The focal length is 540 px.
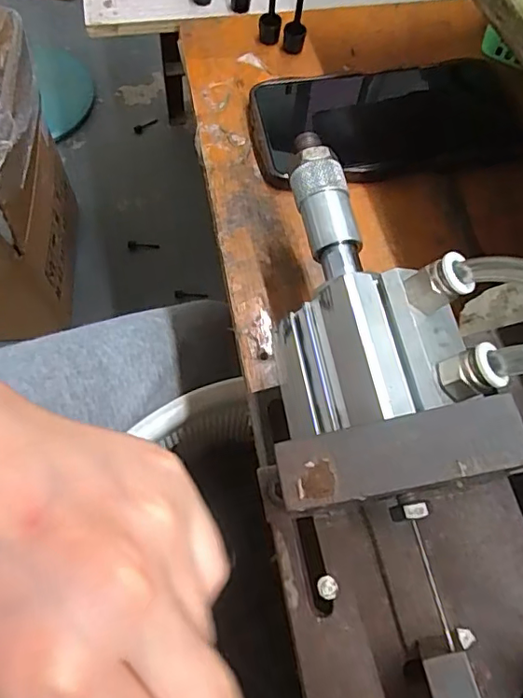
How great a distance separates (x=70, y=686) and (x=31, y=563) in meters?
0.026

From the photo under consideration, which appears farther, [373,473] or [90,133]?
[90,133]

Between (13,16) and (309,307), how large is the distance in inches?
29.32

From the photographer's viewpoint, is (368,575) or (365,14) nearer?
(368,575)

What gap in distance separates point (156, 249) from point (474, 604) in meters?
0.971

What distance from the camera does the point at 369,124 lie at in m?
0.465

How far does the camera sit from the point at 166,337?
47.1 cm

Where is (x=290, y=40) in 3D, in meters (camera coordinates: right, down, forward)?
(0.019, -0.208, 0.336)

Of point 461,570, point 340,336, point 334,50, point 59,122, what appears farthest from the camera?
point 59,122

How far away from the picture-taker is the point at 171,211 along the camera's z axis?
110.8 centimetres

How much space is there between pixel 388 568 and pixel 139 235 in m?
0.974

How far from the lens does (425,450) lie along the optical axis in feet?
0.532

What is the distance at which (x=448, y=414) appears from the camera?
0.163 metres

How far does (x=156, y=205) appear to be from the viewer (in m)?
1.112

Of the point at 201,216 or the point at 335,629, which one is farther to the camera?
the point at 201,216

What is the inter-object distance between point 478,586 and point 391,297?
0.359 feet

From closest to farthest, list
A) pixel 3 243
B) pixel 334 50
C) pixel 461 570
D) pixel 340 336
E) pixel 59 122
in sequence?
pixel 340 336 < pixel 461 570 < pixel 334 50 < pixel 3 243 < pixel 59 122

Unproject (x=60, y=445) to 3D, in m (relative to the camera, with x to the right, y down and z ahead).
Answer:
(-0.058, 0.026, 0.159)

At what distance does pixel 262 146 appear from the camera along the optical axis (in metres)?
0.309

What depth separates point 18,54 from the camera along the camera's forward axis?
0.690m

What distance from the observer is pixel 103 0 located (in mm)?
353

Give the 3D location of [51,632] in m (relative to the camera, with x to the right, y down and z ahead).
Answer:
(-0.045, 0.058, 0.125)

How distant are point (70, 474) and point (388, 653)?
0.136 meters
